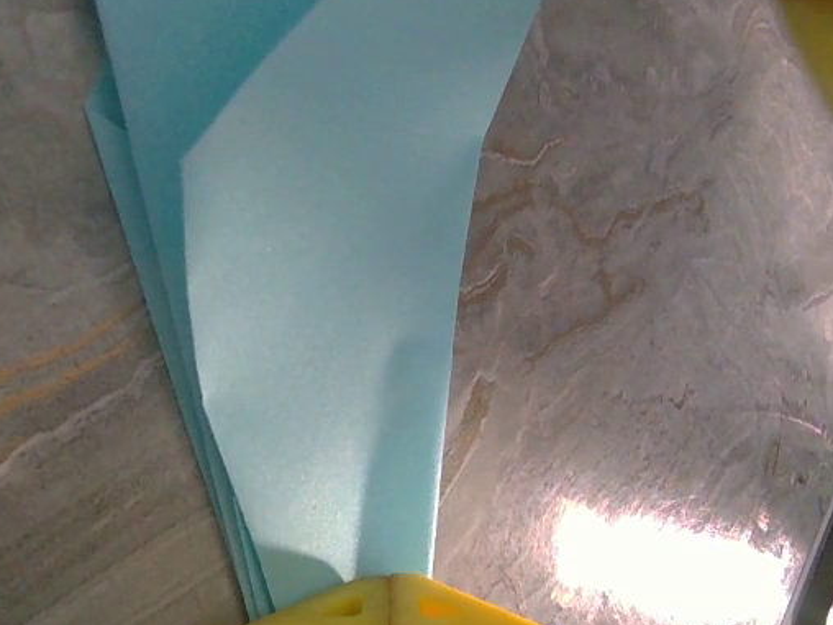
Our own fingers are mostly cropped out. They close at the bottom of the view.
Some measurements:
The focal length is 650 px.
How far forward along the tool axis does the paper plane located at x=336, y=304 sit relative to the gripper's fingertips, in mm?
11 millimetres
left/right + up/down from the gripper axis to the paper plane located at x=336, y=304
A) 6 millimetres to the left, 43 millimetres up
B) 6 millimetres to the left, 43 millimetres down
A
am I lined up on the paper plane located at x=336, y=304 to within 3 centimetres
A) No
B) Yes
A
